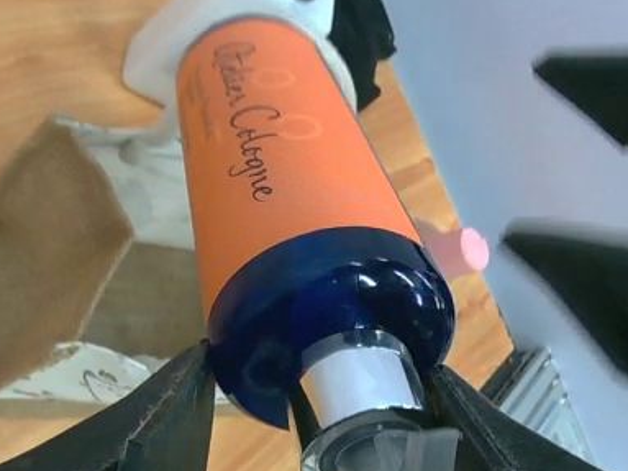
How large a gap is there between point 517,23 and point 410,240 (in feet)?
2.15

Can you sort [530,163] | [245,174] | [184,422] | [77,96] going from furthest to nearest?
[530,163], [77,96], [245,174], [184,422]

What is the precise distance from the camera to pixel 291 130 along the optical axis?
17.8 cm

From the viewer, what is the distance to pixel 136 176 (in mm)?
377

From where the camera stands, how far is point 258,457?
496 millimetres

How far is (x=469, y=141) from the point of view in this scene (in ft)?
2.65

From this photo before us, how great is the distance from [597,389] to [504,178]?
1.001ft

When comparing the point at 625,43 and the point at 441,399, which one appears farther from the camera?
the point at 625,43

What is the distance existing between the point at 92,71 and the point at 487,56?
46.1 cm

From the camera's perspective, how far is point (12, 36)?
45.3 centimetres

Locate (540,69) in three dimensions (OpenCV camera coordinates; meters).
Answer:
(0.103, -0.075, 0.294)

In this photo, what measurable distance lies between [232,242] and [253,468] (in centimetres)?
38.4

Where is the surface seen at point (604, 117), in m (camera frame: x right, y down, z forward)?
(0.135, -0.055, 0.300)

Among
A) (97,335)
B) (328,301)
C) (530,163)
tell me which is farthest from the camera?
(530,163)

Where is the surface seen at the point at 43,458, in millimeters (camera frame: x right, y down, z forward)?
(-35, 29, 81)

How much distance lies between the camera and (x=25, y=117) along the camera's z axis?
443mm

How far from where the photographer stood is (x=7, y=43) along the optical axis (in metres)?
0.45

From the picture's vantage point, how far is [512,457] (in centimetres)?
8.4

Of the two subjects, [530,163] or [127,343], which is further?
[530,163]

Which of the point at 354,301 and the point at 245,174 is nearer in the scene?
the point at 354,301

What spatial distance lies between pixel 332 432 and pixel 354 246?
4.0 centimetres

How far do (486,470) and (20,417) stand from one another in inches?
14.77

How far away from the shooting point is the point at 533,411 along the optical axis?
30.94 inches
